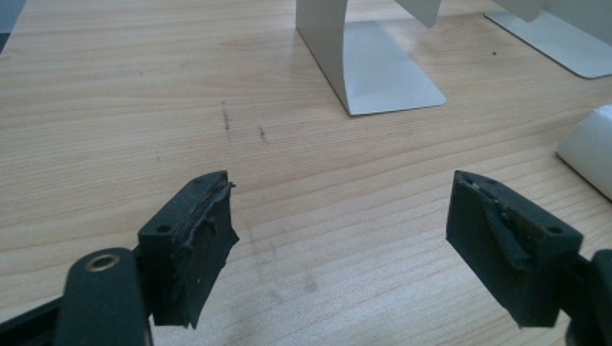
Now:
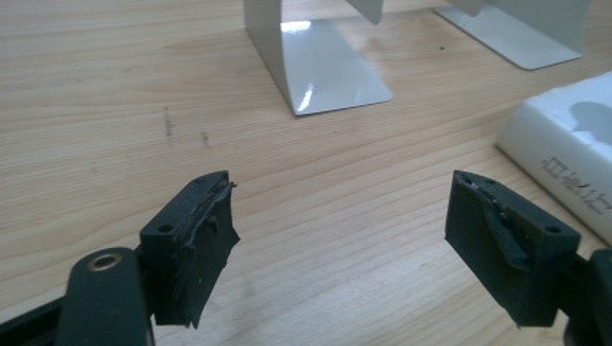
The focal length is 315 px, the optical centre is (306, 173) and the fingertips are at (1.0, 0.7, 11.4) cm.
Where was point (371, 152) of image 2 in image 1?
[427, 155]
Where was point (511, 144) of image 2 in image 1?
[575, 154]
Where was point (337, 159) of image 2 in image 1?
[393, 160]
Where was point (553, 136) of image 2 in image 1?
out of view
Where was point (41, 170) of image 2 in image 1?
[110, 157]
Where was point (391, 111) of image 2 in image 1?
[445, 115]
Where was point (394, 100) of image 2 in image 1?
[448, 104]
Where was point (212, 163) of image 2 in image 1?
[271, 158]
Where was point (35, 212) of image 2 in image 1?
[107, 196]
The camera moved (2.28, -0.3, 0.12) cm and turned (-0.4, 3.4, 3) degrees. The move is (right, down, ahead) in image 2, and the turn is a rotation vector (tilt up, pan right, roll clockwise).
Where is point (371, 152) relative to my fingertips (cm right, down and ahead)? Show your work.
In image 1: (427, 155)
Lens distortion: small
Without the rotation = (427, 155) rotated by (0.4, -3.4, -3) degrees = (405, 147)
Disparity in x = 405 - 371 = 34 px
Pixels from centre = 405 - 306 = 99 px
Depth = (focal length * move right - pixels from centre * move ahead) / disparity = (315 * 2.28 - 99 * 0.12) / 34 = (718.2 - 11.88) / 34 = 706.32 / 34 = 20.8 cm
Right of the camera = (x - centre x) * depth / focal length = (371 - 306) * 20.8 / 315 = 4.3 cm
Down from the camera = (y - centre y) * depth / focal length = (152 - 173) * 20.8 / 315 = -1.4 cm
From the fingertips = (right, down, depth) - fingertips = (4.3, -1.4, 20.8) - (1.0, 0.7, 11.4) = (3.3, -2.1, 9.4) cm
Between the fingers? no
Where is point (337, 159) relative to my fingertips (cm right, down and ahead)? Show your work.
In image 1: (393, 160)
Lens distortion: small
Without the rotation = (393, 160) rotated by (0.4, -3.4, -3) degrees = (372, 154)
Disparity in x = 372 - 337 = 35 px
Pixels from centre = 372 - 306 = 66 px
Depth = (focal length * move right - pixels from centre * move ahead) / disparity = (315 * 2.28 - 66 * 0.12) / 35 = (718.2 - 7.92) / 35 = 710.28 / 35 = 20.3 cm
Right of the camera = (x - centre x) * depth / focal length = (337 - 306) * 20.3 / 315 = 2.0 cm
Down from the camera = (y - centre y) * depth / focal length = (159 - 173) * 20.3 / 315 = -0.9 cm
From the fingertips = (right, down, depth) - fingertips = (2.0, -0.9, 20.3) - (1.0, 0.7, 11.4) = (1.0, -1.6, 8.9) cm
Between the fingers? no
